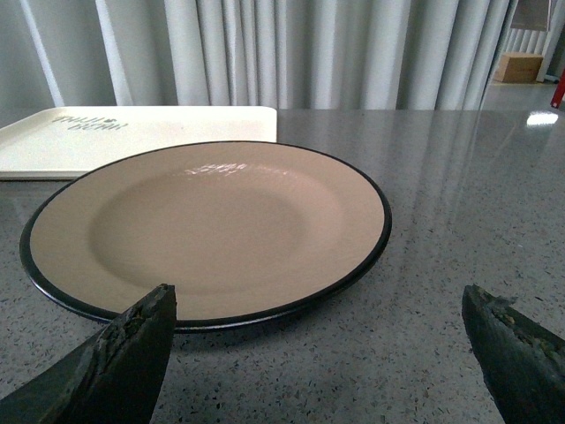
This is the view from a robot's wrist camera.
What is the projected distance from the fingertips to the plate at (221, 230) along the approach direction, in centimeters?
14.9 cm

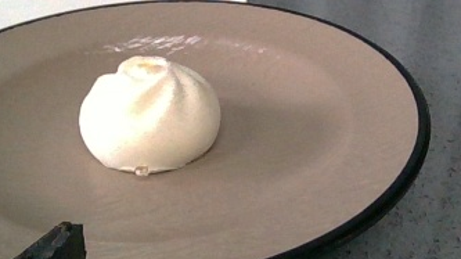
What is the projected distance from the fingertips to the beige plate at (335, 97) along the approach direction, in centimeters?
15.4 cm

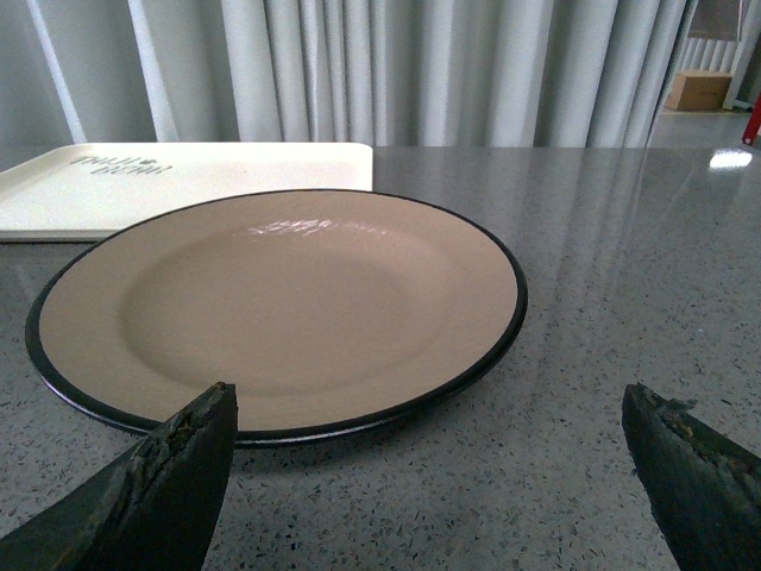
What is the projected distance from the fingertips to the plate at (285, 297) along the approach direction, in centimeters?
16.1 cm

